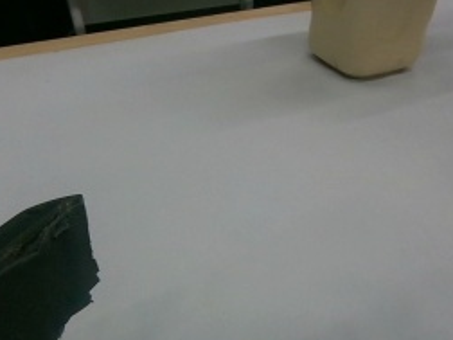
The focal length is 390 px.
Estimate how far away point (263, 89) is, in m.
0.32
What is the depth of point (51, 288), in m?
0.07
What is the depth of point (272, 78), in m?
0.34
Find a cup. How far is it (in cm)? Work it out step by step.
Pixel: (373, 26)
Edge pixels: (310, 30), (425, 30)
Size in the image = 425 - 310 = 115 px
True size ≈ 9.6 cm
Distance from the camera = focal length × true size / size in the image = 390 × 9.6 / 115 = 32.6 cm
